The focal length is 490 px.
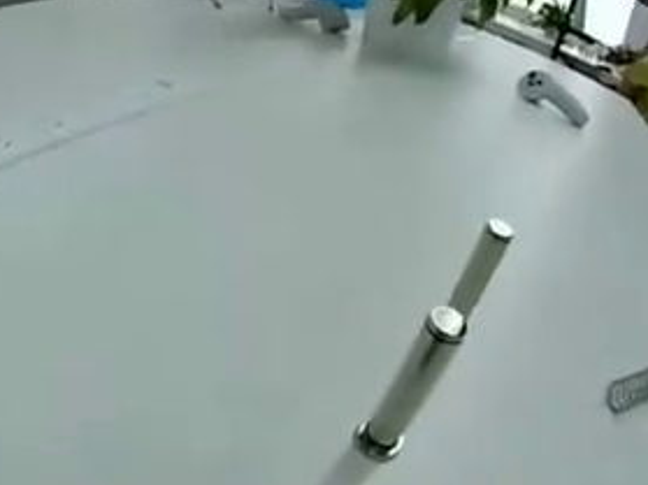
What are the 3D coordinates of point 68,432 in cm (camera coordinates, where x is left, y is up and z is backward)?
(8.0, -6.0, -13.2)

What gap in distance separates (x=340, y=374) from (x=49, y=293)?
122mm

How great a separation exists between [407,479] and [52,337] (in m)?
0.138

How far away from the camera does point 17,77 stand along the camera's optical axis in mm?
381

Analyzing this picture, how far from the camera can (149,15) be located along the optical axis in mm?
691

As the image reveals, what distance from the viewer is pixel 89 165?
0.268 meters

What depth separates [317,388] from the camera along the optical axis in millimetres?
173

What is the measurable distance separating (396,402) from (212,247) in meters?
0.123

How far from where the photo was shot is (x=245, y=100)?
0.406m

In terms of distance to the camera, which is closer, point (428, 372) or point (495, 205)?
point (428, 372)

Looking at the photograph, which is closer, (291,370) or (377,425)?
(377,425)

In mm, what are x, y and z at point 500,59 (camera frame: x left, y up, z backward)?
(-437, 447, -1086)

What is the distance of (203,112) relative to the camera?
14.45 inches

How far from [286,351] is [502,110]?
550mm

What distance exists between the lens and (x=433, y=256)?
10.45 inches

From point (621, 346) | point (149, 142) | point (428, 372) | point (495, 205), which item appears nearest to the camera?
point (428, 372)

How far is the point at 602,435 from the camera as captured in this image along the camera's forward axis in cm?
18.4

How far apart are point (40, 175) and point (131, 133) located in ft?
0.264

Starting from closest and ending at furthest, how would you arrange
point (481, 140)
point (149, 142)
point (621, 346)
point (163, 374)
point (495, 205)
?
point (163, 374), point (621, 346), point (149, 142), point (495, 205), point (481, 140)

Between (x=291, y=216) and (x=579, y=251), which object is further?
(x=579, y=251)

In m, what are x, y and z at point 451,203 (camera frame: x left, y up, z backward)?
(-0.087, 0.028, -0.328)

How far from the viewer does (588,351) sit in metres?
0.231

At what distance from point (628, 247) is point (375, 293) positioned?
0.275 meters
